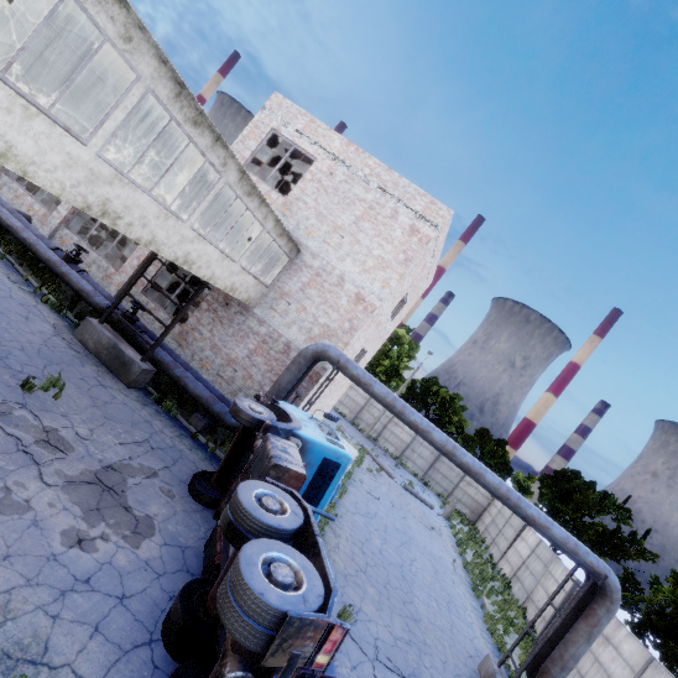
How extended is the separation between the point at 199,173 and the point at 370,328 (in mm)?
9015

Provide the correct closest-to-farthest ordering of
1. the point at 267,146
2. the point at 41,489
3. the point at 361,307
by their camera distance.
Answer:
the point at 41,489 → the point at 361,307 → the point at 267,146

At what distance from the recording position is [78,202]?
24.1 feet

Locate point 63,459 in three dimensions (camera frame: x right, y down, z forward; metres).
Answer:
(-5.80, 2.54, 8.40)

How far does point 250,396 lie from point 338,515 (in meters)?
6.09

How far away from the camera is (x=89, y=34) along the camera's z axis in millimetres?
8944

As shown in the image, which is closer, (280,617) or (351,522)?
(280,617)

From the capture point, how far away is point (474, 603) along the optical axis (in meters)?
18.3

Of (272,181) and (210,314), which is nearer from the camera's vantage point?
(210,314)

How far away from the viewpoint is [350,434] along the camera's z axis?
34014 millimetres

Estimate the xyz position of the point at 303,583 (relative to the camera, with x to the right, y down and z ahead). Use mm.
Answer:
(-467, 3248, 5248)

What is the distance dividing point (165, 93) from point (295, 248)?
867 centimetres

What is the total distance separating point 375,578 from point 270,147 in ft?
62.3

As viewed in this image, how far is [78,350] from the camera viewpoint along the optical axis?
43.0 ft

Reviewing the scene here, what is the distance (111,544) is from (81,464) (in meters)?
2.14

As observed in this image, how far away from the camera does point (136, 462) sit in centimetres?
1003

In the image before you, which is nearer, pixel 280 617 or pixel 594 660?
pixel 280 617

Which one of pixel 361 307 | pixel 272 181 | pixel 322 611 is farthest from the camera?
pixel 272 181

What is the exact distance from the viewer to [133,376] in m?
13.3

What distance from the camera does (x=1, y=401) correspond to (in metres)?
8.71

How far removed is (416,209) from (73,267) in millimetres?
14230

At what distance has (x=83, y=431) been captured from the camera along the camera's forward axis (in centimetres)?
973

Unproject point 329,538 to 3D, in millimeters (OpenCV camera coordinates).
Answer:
(-319, 6992, 13821)
